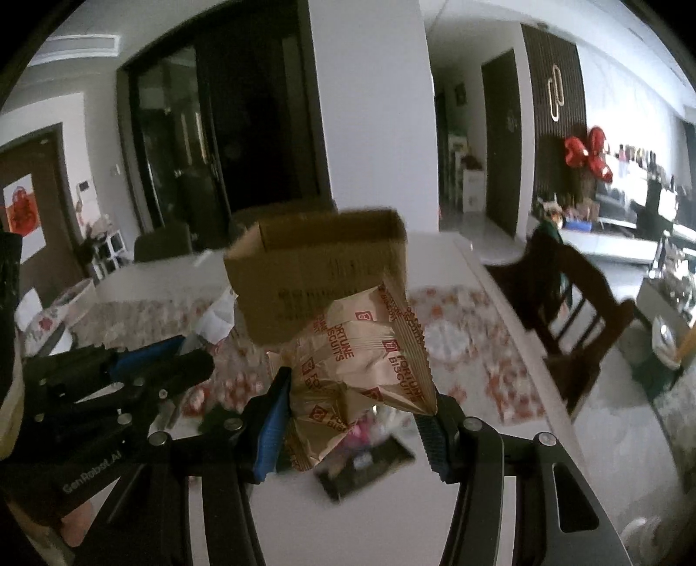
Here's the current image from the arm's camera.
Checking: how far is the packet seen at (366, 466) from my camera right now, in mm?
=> 216 millimeters
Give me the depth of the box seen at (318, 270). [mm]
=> 314 millimeters
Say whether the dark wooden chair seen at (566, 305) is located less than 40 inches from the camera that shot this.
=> yep
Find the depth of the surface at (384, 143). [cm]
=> 123.3 centimeters
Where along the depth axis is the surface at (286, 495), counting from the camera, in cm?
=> 20.3 centimeters
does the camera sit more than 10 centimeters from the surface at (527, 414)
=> yep
